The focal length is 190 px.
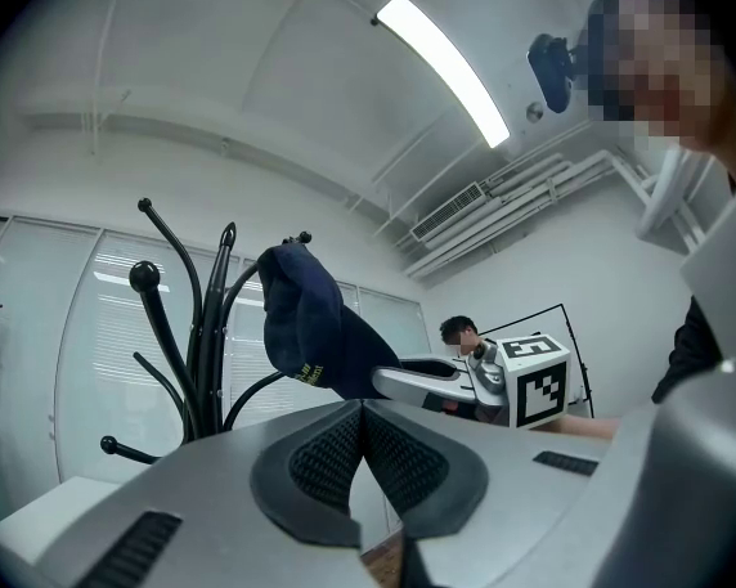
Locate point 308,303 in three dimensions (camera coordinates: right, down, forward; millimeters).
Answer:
(-59, 9, 186)

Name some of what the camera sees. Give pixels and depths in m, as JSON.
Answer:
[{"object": "cap", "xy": [304, 327], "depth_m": 0.183}, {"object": "coat rack", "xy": [205, 342], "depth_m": 0.199}]

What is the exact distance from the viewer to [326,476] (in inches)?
2.51

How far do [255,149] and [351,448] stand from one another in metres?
2.181

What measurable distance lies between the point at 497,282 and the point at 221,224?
107.56 inches

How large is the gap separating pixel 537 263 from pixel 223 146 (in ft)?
10.683

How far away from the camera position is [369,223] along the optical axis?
242.9 cm

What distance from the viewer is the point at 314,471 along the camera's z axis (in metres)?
0.059

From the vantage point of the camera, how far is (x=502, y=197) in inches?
64.78

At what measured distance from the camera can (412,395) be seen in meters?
0.164

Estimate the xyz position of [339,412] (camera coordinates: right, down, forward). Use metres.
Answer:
(-0.014, 0.058, 0.085)

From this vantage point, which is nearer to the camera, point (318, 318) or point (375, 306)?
point (318, 318)

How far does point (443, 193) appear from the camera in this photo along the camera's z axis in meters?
2.135

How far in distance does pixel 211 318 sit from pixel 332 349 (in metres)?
0.179

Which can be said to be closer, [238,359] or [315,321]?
[315,321]

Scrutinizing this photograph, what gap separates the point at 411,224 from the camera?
2451mm

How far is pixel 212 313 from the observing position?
8.68 inches

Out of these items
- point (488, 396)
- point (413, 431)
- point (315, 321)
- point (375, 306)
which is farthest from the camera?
point (375, 306)
